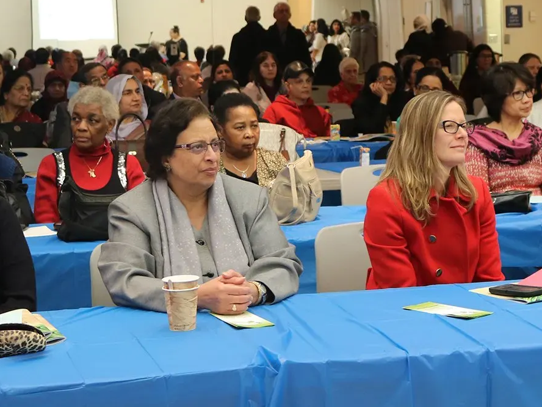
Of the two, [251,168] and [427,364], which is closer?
[427,364]

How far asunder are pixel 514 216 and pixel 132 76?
376 centimetres

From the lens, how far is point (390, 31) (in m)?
14.7

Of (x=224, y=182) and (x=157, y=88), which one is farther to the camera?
(x=157, y=88)

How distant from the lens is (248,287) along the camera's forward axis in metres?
3.11

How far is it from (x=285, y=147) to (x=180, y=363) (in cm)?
384

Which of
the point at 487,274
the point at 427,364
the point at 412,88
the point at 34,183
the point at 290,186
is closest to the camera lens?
the point at 427,364

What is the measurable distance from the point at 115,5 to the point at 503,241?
9.56 metres

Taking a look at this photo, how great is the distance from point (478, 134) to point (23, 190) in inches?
83.2

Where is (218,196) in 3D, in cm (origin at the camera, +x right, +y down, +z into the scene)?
(-15, -2, 343)

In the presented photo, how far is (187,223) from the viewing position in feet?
11.1

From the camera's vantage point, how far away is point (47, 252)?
440 centimetres

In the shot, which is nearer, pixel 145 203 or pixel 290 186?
pixel 145 203

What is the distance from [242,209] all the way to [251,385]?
969 millimetres

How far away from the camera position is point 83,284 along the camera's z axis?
4.45 metres

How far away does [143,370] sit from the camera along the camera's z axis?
2.57 metres

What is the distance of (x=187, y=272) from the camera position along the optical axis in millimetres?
3330

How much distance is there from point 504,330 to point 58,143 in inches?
228

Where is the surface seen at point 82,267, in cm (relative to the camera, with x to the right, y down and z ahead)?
(-72, 24, 441)

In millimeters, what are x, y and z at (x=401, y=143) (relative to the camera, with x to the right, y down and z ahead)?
(425, -193, 3744)

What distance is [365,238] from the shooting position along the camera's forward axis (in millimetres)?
3753

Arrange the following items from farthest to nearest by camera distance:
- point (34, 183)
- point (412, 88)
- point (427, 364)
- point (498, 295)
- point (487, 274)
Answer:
point (412, 88), point (34, 183), point (487, 274), point (498, 295), point (427, 364)

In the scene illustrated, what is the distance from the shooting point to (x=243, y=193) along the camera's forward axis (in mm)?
3491
